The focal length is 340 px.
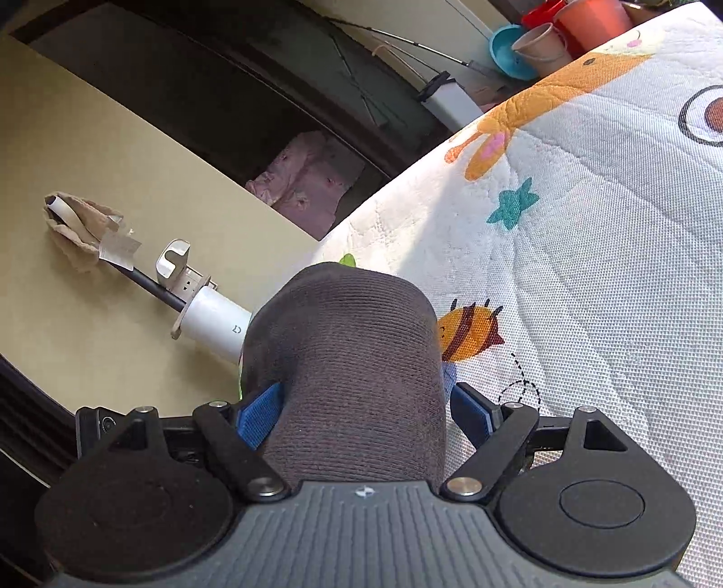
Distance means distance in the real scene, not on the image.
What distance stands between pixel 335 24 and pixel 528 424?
2508mm

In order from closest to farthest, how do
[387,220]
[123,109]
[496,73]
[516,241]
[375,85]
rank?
[516,241] < [387,220] < [123,109] < [496,73] < [375,85]

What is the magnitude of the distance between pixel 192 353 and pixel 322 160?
169.2 centimetres

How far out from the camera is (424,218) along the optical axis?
301 millimetres

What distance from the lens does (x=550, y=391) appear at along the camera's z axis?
121mm

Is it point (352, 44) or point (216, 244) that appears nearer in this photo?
point (216, 244)

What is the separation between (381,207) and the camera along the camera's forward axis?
1.308 ft

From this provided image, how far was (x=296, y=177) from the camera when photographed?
5.953ft

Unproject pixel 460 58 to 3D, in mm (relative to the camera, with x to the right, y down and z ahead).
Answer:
(598, -1557, 1619)

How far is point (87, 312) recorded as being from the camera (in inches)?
22.66

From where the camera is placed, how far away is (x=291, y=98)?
133.8 cm

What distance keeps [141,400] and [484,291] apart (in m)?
0.736

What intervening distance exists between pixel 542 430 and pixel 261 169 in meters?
1.897

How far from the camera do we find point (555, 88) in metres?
0.214

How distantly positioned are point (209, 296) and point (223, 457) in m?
0.603

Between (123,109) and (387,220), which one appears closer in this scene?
(387,220)

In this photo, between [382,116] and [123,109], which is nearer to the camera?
[123,109]

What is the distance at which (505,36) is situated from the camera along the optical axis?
1.348m

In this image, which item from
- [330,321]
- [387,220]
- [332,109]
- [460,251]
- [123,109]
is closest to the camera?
[330,321]

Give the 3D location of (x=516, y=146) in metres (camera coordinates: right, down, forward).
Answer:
(0.123, -0.131, 0.231)

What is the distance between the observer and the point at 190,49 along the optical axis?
1.153 m

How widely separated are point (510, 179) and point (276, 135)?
1.913 m

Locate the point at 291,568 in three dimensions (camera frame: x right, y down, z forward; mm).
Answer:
(-11, 38, 38)
